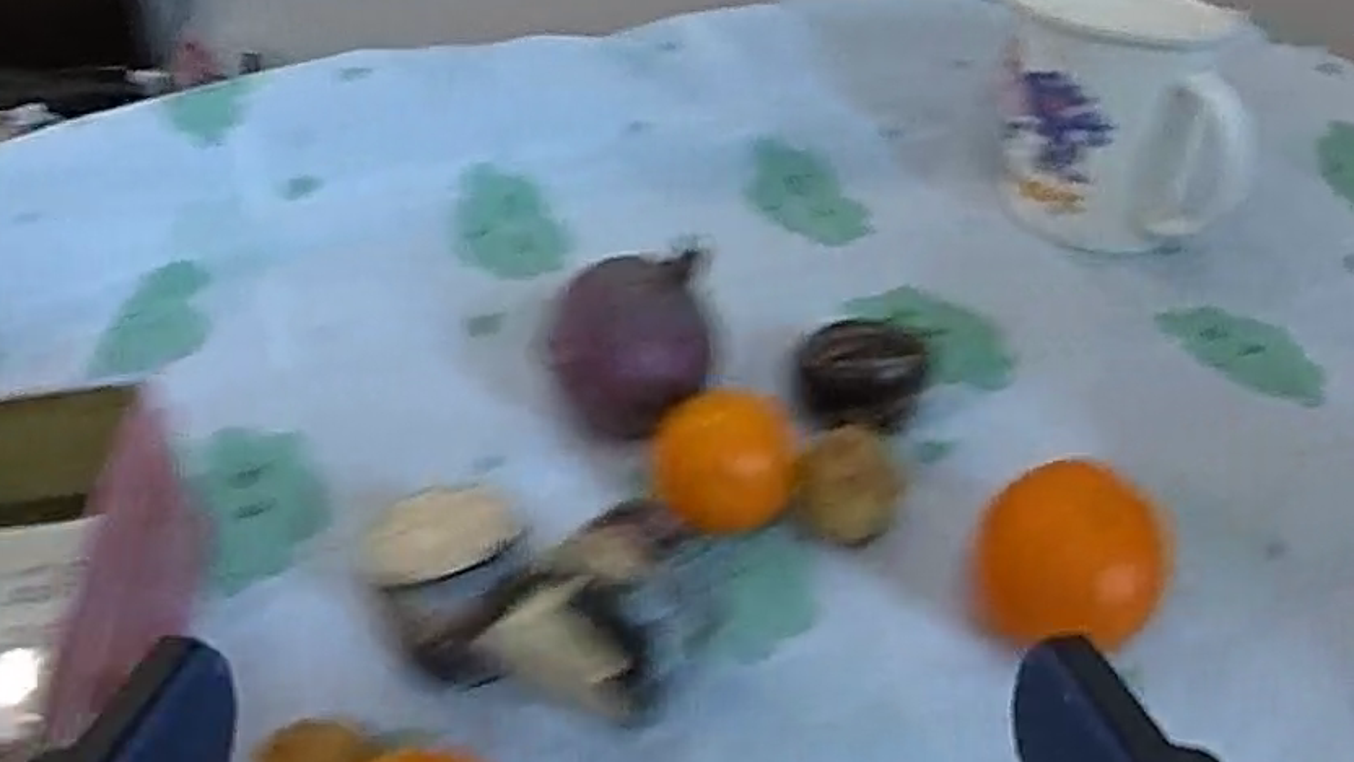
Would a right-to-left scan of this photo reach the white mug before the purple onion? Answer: Yes
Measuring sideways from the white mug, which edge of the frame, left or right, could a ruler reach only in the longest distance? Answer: Left
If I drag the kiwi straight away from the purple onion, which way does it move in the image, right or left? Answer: Right
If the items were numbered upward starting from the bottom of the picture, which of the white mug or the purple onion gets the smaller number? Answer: The purple onion
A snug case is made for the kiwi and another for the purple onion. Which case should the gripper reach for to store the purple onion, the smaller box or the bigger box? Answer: The bigger box
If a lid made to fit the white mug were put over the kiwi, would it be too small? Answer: No
